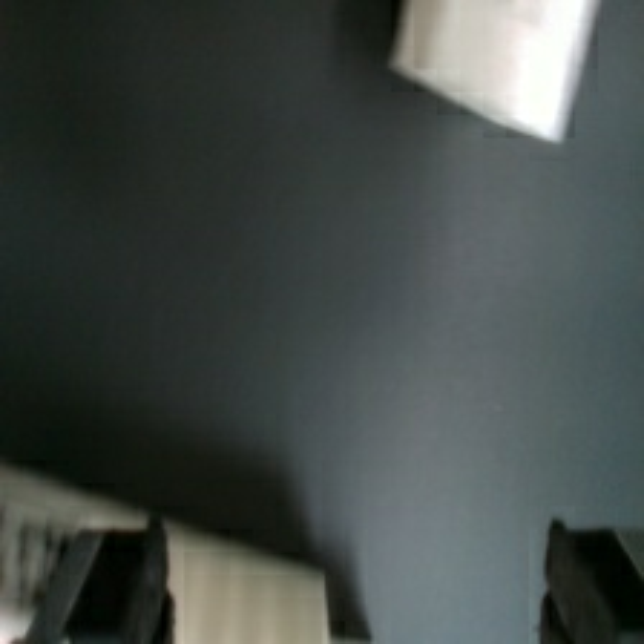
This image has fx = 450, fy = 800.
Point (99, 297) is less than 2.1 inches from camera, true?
no

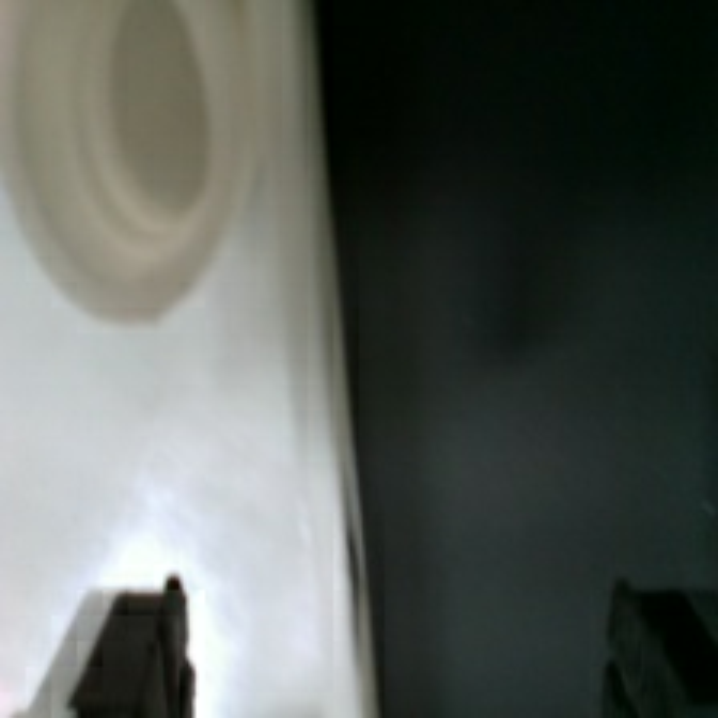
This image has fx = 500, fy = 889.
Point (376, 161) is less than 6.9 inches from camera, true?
yes

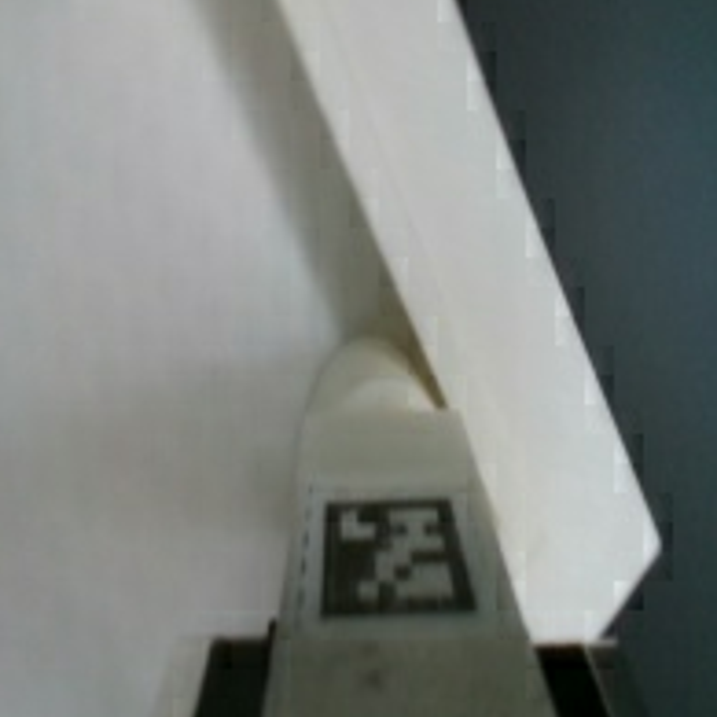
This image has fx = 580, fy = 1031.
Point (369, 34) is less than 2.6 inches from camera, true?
no

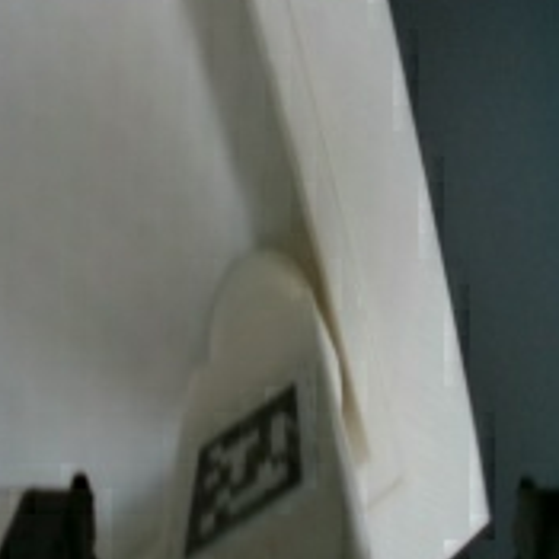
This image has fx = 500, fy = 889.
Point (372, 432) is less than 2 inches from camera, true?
no

